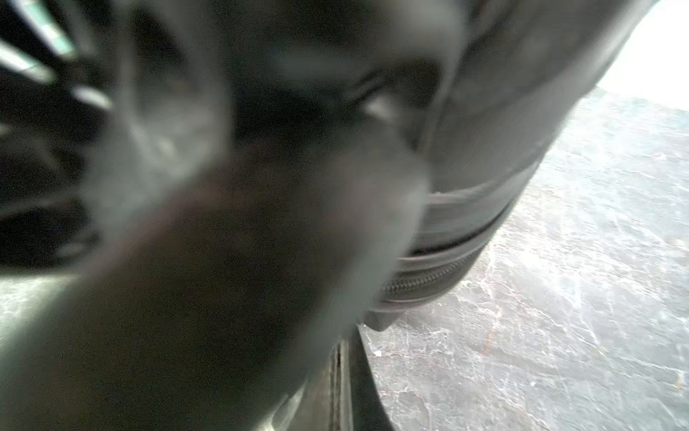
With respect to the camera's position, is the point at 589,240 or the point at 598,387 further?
the point at 589,240

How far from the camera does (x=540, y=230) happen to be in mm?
241

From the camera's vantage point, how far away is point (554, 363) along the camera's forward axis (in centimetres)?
18.0

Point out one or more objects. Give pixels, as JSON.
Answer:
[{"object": "zippers", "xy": [420, 284]}]

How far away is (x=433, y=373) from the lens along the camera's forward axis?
176 mm

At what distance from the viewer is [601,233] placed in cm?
23.9

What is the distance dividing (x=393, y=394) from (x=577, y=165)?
0.324 m

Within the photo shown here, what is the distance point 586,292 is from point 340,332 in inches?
9.88

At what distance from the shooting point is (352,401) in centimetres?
6.1

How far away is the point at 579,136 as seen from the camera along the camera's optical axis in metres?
0.319

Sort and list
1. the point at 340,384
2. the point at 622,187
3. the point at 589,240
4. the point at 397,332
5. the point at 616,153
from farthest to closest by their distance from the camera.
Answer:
the point at 616,153, the point at 622,187, the point at 589,240, the point at 397,332, the point at 340,384

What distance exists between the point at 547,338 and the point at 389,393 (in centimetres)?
13.2

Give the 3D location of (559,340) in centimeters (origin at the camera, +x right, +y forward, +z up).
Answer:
(17.2, 18.8, -9.5)

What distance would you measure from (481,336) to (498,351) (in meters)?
0.014

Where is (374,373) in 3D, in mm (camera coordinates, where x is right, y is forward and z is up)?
(26, 176, -111)

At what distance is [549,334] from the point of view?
0.190 metres

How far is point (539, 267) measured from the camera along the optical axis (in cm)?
22.0
